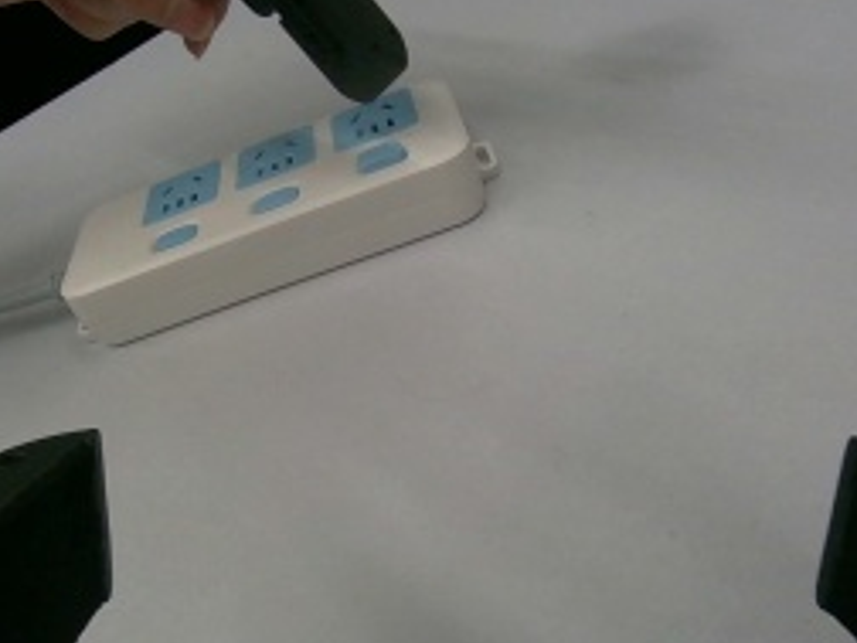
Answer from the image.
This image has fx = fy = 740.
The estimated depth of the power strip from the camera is 26.3 centimeters.
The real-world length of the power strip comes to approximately 16.2 centimeters.
